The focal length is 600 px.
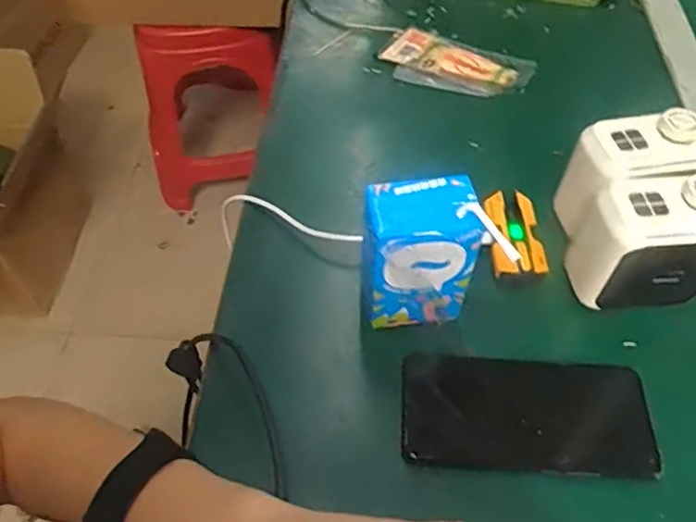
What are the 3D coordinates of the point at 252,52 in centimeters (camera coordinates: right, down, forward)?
(-20.0, -43.5, 126.0)

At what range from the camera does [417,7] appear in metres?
0.686

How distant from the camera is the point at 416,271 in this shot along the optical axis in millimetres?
376

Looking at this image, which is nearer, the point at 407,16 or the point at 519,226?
the point at 519,226

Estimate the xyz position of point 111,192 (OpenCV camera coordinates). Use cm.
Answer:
(-61.0, -17.5, 155.7)

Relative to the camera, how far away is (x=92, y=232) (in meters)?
1.512

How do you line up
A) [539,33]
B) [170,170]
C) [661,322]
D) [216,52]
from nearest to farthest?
[661,322]
[539,33]
[216,52]
[170,170]

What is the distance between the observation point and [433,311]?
0.414 m

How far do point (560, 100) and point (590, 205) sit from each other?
31.6 cm

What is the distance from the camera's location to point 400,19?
0.690 m

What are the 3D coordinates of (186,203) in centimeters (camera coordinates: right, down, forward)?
(-42.9, -15.4, 160.4)

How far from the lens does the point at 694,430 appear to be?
0.396m

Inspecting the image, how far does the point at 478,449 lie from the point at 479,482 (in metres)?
0.020

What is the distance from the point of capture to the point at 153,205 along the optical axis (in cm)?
158.9

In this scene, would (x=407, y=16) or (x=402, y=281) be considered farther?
(x=407, y=16)

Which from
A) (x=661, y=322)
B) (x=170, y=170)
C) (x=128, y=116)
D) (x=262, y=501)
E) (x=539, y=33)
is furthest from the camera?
(x=128, y=116)

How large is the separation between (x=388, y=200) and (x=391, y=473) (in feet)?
0.557

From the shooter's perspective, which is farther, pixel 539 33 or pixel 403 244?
pixel 539 33

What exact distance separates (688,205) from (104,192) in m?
1.448

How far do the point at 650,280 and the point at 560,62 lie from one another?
365mm

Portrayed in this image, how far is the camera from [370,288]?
384mm

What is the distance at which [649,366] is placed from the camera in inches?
16.32

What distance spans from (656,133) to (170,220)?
1331mm
